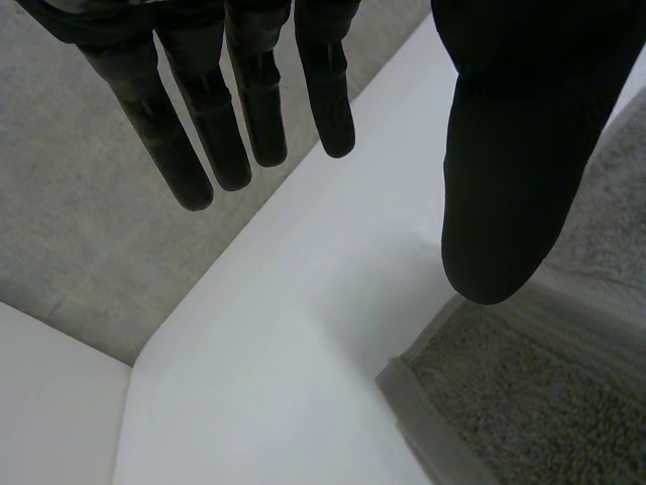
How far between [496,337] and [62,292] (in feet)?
1.961

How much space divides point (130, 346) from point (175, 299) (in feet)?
0.337

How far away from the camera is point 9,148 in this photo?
49.9 centimetres

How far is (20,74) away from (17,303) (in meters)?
0.308

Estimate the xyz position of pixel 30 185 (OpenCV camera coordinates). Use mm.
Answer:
(-388, -80, 519)

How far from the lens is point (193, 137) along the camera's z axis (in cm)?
56.8

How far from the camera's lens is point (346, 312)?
30.4 centimetres

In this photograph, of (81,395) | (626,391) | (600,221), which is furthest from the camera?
(81,395)

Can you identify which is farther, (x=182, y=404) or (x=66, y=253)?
(x=66, y=253)

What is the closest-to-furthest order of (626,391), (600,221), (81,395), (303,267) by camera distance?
(626,391), (600,221), (303,267), (81,395)

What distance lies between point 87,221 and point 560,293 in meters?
0.580

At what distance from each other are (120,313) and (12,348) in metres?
0.145

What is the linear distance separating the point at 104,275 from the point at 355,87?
1.567ft

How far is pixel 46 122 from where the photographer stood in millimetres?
504

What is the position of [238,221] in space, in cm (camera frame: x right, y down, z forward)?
(-13.4, -3.8, 62.3)

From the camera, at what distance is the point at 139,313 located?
0.617 meters

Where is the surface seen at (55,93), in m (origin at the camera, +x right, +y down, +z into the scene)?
(-0.341, -0.193, 0.498)

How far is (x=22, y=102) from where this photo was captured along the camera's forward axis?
490 mm

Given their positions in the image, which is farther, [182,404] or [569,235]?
[182,404]

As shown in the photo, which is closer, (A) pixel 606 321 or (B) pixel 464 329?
(A) pixel 606 321

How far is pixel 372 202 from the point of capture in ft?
1.252

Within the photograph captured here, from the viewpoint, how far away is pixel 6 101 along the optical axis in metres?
0.484

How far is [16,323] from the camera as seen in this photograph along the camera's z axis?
1.712 ft
